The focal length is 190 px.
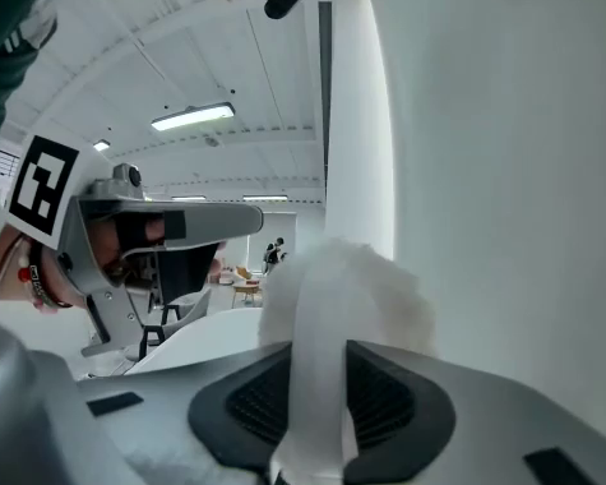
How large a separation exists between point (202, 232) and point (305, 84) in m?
2.346

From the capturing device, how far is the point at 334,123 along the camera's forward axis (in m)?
0.518

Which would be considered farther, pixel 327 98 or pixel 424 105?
pixel 327 98

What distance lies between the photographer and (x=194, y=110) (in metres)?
1.812

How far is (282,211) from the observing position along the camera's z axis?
5.516m

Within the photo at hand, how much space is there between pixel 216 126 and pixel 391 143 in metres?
2.956

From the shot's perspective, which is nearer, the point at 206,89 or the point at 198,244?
the point at 198,244

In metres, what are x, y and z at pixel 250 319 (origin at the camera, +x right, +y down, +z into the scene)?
(-0.294, 0.423, 1.025)

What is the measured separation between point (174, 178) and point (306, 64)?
13.910ft

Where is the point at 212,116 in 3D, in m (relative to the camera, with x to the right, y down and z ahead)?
(-1.054, -1.409, 1.911)

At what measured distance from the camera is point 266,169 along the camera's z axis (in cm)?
387.2

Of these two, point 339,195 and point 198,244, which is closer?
point 198,244

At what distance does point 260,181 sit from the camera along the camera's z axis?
174.46 inches

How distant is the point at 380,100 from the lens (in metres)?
0.481

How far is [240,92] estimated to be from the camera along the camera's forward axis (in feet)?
6.245

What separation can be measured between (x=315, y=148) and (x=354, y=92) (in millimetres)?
2688

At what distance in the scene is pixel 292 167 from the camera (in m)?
3.766
